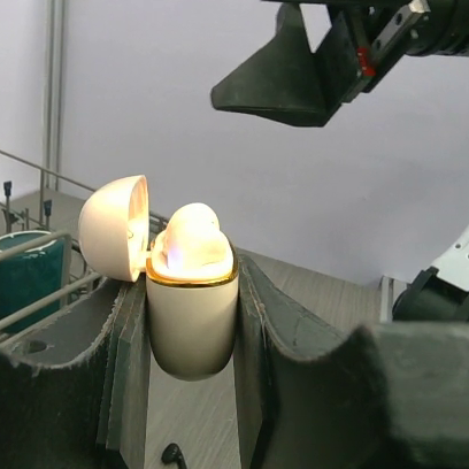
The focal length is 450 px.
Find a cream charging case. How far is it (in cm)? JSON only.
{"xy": [192, 310], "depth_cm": 10.5}
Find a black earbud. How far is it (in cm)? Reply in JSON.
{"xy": [171, 454], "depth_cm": 39.4}
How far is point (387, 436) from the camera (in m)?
0.032
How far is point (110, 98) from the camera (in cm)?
90.6
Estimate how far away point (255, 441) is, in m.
0.075
